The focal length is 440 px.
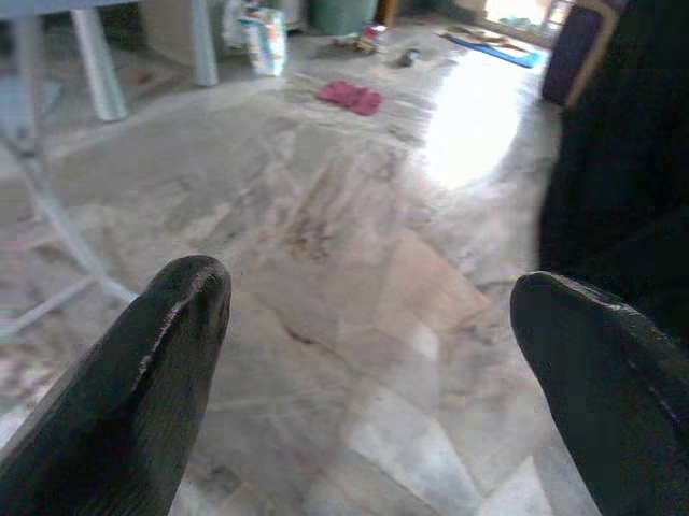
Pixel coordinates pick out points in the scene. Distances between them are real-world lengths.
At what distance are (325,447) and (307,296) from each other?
1.154 feet

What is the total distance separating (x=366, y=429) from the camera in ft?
2.832

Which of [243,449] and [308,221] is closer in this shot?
[243,449]

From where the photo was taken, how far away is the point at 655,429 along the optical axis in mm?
61

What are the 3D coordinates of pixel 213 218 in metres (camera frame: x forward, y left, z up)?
(1.190, 0.368, 0.110)

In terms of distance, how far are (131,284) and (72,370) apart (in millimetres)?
1036

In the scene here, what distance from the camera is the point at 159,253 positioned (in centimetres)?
107.0

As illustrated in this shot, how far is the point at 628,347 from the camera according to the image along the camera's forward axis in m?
0.068

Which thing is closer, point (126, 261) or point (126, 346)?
point (126, 346)

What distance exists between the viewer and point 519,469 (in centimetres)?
85.4

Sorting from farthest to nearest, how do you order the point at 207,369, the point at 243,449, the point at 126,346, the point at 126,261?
the point at 126,261 → the point at 243,449 → the point at 207,369 → the point at 126,346

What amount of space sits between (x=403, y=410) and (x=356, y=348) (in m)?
0.163

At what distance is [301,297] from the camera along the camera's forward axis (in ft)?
3.439

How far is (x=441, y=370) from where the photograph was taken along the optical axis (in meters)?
0.975

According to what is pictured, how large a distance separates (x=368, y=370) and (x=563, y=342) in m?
0.890

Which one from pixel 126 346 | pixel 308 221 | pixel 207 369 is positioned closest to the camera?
pixel 126 346

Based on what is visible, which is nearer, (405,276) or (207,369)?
(207,369)

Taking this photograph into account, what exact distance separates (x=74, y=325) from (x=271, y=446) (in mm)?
477

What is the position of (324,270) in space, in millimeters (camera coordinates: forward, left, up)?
(1124, 65, -28)

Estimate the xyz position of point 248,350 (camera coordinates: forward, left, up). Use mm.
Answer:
(930, 215, -193)

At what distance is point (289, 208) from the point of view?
1.273 m

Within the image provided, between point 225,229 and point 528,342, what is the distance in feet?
3.725

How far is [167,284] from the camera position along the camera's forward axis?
0.079 m
